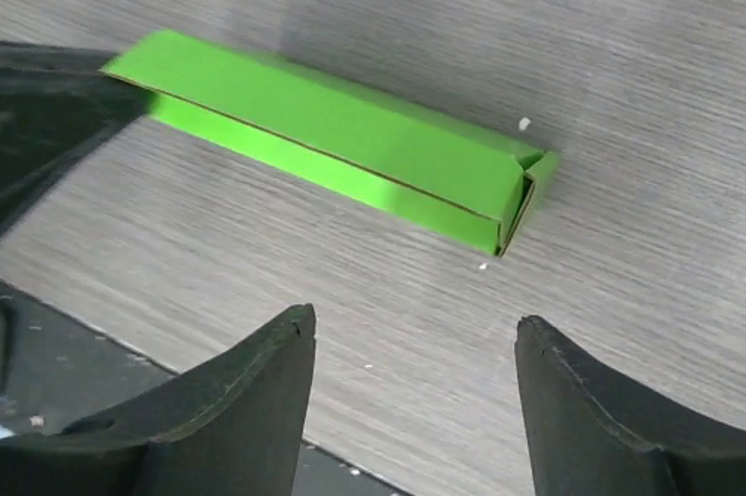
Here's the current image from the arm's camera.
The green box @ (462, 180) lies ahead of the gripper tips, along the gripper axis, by 31 mm.
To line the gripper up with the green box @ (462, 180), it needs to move 13 mm right.
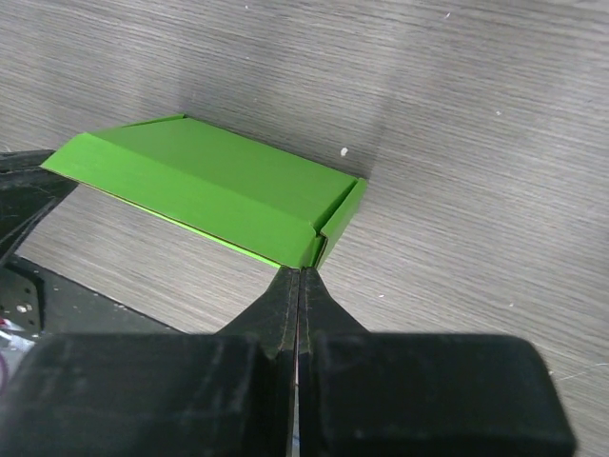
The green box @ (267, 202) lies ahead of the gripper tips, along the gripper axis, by 27 mm.
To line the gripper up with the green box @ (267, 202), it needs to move 13 mm left.
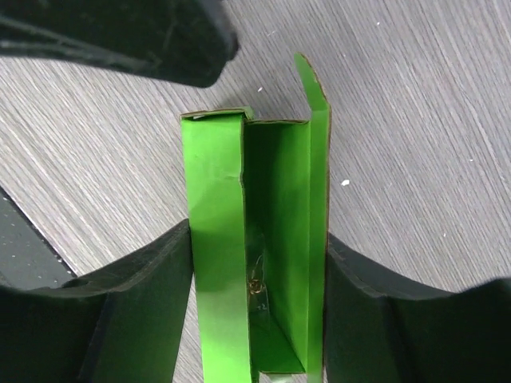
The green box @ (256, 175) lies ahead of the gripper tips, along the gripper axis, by 47 mm.
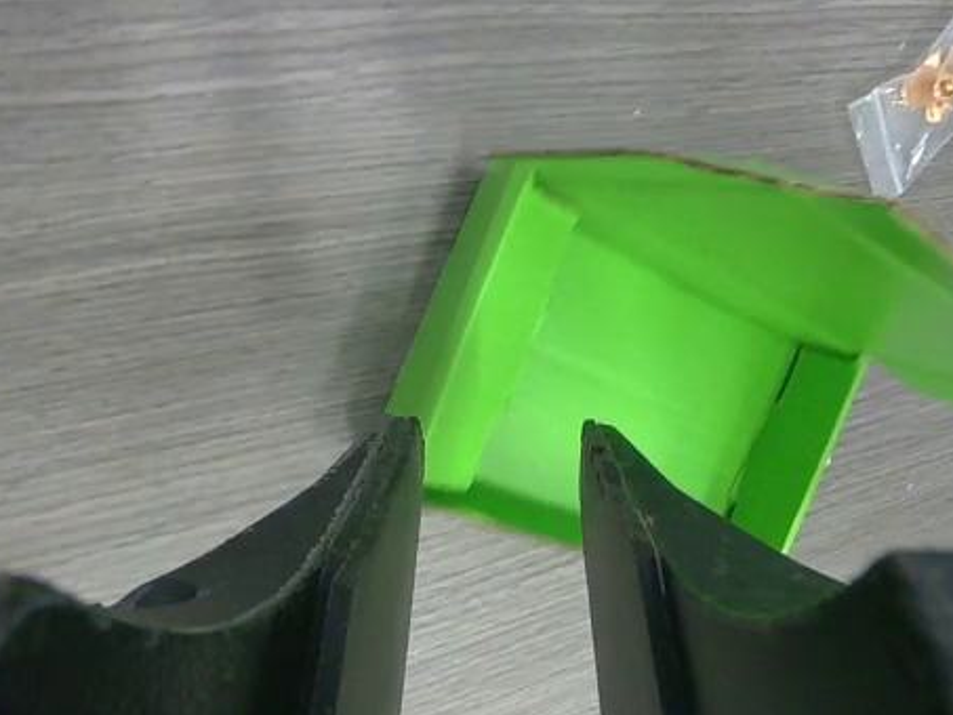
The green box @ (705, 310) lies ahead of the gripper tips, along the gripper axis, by 84 mm.
